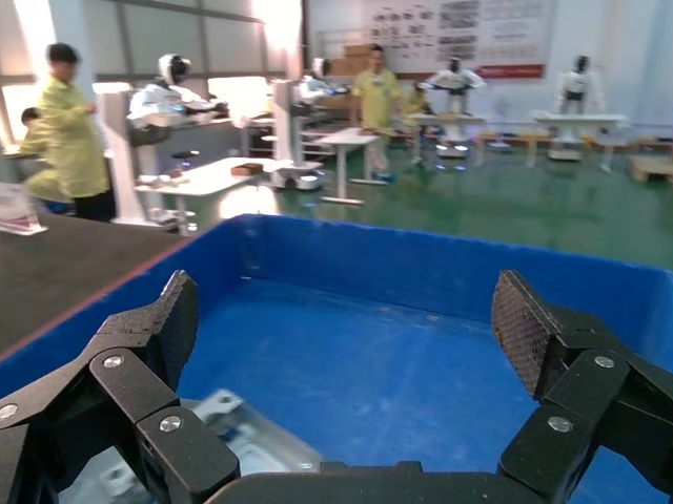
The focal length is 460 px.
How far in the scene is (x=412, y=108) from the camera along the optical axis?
5505mm

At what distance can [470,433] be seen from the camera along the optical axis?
360mm

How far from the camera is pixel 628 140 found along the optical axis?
5.933 m

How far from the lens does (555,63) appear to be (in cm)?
594.5

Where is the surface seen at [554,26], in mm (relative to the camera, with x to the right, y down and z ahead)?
(2703, -2805, 5833)

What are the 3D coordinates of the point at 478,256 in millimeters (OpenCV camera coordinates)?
(144, 5, 474)

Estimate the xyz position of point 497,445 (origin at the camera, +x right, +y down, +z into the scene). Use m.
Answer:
(0.121, 0.146, 0.349)

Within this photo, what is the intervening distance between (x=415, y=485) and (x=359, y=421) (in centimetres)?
32.7

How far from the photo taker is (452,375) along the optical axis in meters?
0.422

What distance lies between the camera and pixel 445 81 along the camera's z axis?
549.2cm

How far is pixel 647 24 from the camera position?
551.3 cm

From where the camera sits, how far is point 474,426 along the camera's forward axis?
36.6 centimetres

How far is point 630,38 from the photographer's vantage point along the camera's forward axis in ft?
18.376
